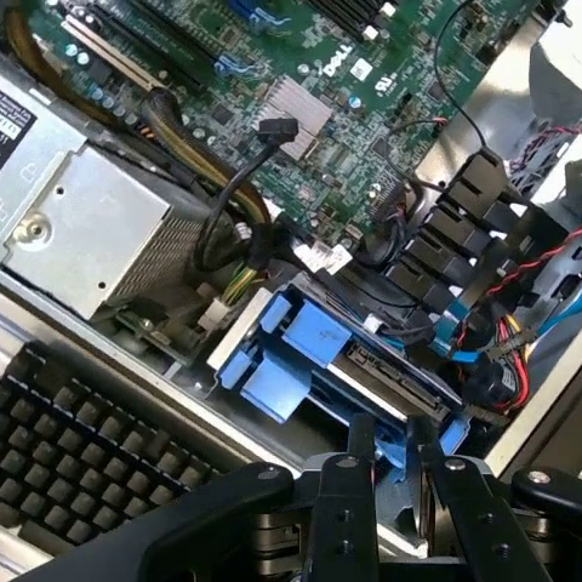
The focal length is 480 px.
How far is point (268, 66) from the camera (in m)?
0.344
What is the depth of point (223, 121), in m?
0.343
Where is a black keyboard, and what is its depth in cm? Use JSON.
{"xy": [66, 466], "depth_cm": 34.6}
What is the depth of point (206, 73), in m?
0.340
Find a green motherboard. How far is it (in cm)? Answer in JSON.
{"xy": [375, 84], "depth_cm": 35.2}
